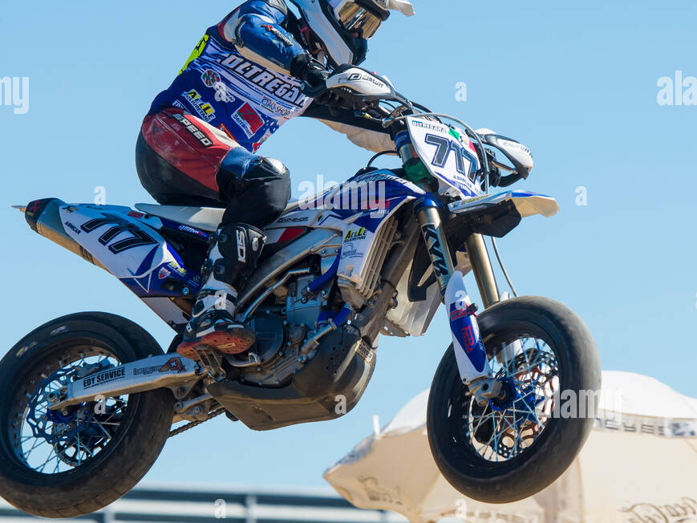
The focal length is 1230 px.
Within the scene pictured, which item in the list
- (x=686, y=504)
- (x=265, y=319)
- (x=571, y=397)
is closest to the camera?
(x=571, y=397)

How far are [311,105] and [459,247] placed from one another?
1412 millimetres

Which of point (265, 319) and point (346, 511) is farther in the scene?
point (346, 511)

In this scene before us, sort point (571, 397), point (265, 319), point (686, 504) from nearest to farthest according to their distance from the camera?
point (571, 397), point (265, 319), point (686, 504)

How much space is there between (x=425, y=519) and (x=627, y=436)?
67.9 inches

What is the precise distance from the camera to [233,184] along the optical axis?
673 cm

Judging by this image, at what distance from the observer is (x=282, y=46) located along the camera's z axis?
21.9 ft

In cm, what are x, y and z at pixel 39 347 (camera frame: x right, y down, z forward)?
(-175, 49, 696)

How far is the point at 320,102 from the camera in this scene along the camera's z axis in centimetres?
640

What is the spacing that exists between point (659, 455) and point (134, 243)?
15.7ft

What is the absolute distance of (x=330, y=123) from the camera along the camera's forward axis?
24.4ft

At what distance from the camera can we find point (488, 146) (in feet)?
22.5

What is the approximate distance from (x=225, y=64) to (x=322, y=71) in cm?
97

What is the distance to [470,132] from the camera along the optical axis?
21.9 feet

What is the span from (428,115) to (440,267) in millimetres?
883

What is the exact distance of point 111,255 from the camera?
699cm

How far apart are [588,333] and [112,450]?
8.66 ft

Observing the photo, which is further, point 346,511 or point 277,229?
point 346,511

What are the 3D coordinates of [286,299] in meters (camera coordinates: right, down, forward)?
(-0.33, 0.20, 6.58)

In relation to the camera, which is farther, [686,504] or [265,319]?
[686,504]

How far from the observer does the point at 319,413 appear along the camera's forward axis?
636 cm

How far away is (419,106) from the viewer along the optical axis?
6614mm

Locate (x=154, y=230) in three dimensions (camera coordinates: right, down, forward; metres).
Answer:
(-1.11, -0.18, 7.04)
